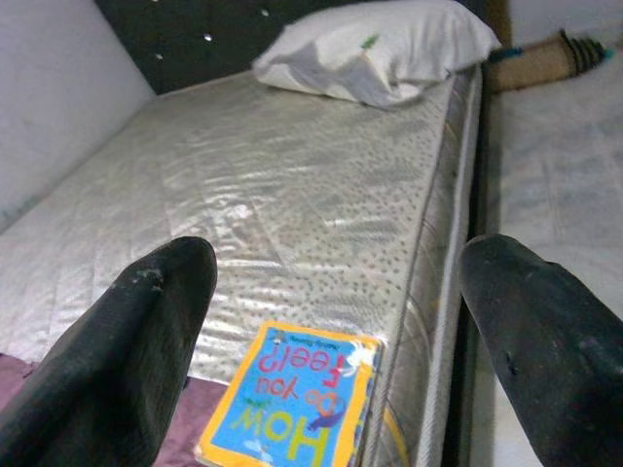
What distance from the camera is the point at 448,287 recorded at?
0.57 meters

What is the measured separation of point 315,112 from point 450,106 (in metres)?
0.34

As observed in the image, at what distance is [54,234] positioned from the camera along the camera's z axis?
3.483 feet

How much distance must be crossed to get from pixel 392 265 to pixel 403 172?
0.21 m

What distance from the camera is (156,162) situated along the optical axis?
1.17 metres

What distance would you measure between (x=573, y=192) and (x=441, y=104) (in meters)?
0.48

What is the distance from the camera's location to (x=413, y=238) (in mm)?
580

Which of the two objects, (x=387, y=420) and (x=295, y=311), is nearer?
(x=387, y=420)

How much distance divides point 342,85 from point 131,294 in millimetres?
975

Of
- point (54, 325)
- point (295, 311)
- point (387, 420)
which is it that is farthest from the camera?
point (54, 325)

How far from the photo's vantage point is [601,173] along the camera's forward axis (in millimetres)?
1026

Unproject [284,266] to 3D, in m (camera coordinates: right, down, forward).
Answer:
(-0.047, 0.052, 0.639)

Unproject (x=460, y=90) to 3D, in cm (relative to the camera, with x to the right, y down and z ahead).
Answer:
(32.9, -31.9, 88.1)

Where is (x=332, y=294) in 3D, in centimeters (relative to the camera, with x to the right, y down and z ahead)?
(2.6, 8.6, 56.2)

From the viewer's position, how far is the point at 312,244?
65.2 centimetres

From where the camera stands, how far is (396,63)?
851 millimetres

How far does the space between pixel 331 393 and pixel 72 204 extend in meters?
1.07

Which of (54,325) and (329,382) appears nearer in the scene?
(329,382)

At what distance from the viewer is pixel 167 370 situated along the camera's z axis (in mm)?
73

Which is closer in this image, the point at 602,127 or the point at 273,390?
the point at 273,390

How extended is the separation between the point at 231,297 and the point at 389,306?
0.26 m

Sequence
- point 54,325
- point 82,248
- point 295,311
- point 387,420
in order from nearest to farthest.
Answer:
point 387,420
point 295,311
point 54,325
point 82,248

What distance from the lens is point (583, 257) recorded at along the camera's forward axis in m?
0.89
